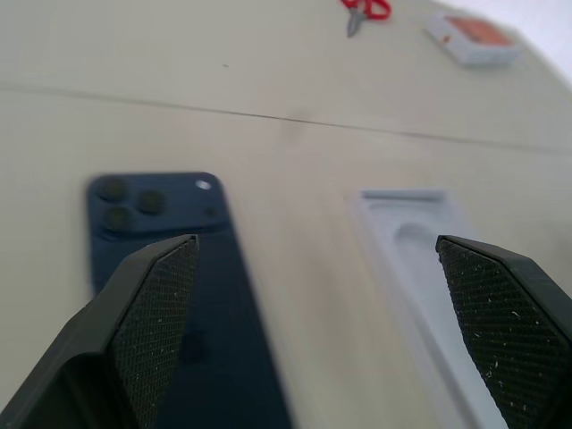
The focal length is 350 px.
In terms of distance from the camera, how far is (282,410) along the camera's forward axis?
16.4 cm

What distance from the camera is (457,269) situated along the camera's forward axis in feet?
0.30

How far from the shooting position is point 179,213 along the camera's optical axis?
19.9 cm

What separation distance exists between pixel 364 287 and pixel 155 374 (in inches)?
7.02

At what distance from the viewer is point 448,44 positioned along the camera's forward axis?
1.686 ft

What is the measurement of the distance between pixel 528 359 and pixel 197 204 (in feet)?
0.58

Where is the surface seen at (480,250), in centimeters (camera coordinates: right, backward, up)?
(4.5, -8.1, -0.8)

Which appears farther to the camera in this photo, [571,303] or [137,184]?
[137,184]

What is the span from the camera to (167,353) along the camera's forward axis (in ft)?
0.26

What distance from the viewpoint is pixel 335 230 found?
250mm

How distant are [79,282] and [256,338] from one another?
0.292 feet

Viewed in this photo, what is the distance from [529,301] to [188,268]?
79 mm

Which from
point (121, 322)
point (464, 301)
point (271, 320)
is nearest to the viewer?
point (121, 322)

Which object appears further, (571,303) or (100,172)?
(100,172)

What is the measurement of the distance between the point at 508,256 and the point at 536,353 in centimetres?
2.0

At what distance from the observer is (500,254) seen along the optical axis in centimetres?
7.7

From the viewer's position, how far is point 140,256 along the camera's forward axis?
0.08m

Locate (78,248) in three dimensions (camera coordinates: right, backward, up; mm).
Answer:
(-104, -176, -16)

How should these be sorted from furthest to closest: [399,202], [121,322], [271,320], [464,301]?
1. [399,202]
2. [271,320]
3. [464,301]
4. [121,322]

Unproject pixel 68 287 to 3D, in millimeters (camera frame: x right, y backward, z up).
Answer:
(-101, -163, -34)

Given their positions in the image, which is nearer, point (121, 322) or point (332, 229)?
point (121, 322)

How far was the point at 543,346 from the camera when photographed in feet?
0.20

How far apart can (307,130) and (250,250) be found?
13.4 centimetres
